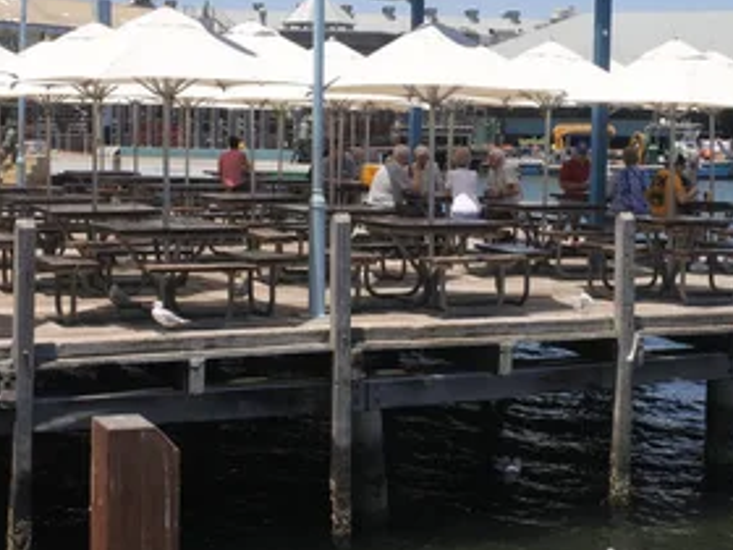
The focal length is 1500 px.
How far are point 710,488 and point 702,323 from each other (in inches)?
104

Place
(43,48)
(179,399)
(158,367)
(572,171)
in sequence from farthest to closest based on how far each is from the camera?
(572,171) → (43,48) → (158,367) → (179,399)

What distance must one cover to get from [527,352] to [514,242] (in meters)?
3.28

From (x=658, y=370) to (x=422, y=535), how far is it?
9.22 feet

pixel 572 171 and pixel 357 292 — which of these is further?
pixel 572 171

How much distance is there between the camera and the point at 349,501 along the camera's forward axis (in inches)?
526

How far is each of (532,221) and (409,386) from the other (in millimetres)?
5904

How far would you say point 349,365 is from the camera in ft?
42.0

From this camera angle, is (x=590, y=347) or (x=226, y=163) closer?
(x=590, y=347)

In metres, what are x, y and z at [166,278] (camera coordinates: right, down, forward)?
(-1.78, 0.03, 13.54)

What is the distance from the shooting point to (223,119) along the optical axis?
235ft

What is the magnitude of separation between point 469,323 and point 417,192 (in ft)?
18.0

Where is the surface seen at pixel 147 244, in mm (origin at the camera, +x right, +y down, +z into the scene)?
(-2111, -296, 14676)

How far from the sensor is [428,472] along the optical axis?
54.2 feet

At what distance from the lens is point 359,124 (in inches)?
2823

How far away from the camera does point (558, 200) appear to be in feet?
73.0

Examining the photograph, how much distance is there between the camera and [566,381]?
14.1 meters

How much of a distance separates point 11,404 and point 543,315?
16.3ft

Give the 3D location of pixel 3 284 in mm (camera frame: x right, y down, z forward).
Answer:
(-3719, 86, 15683)

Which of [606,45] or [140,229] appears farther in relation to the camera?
[606,45]

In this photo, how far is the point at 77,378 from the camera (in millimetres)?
16428

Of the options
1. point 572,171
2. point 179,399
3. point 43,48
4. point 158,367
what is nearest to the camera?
point 179,399

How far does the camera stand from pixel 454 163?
796 inches
